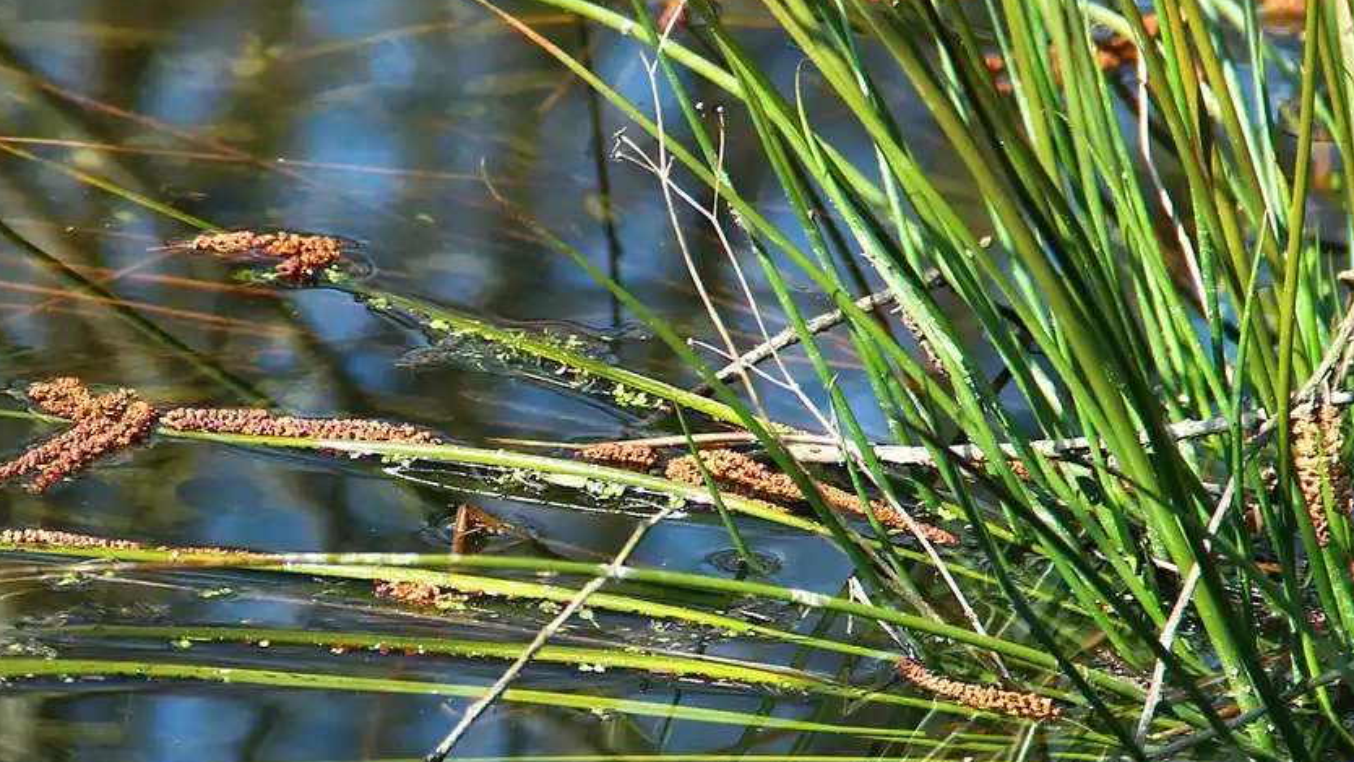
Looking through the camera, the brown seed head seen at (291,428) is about 941 mm away.
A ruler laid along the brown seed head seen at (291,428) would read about 64 mm.
